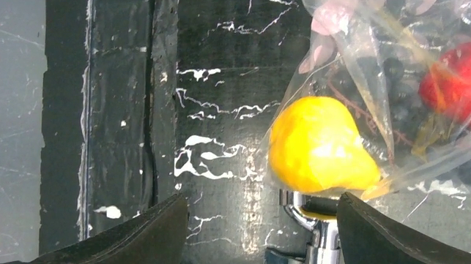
Determine the axial distance between the fingertips and the bag at pixel (430, 96).
105 mm

Determine the axial distance between the fingertips and the yellow lemon at pixel (320, 158).
57 mm

How far should you strafe to line up with the bag at pixel (430, 96)?
right: 127 mm

Side of the yellow lemon at pixel (320, 158) with respect to the end effector: left or right?
right

